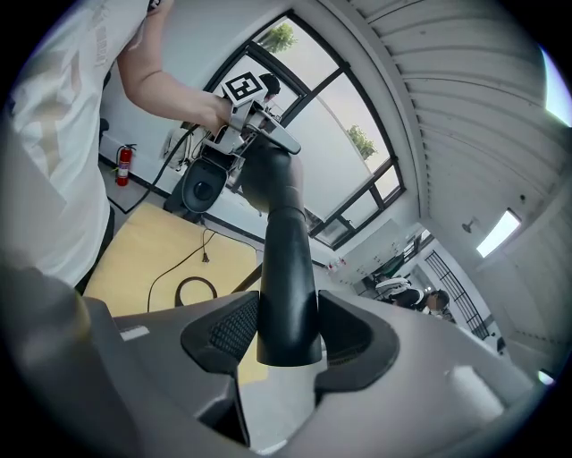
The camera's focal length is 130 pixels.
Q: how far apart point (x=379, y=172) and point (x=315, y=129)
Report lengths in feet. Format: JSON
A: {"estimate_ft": 4.5}
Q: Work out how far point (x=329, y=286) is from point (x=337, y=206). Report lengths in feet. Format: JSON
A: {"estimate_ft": 5.3}
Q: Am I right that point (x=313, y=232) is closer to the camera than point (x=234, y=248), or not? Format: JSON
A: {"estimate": false}
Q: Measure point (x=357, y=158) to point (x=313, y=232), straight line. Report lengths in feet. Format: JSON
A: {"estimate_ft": 5.0}
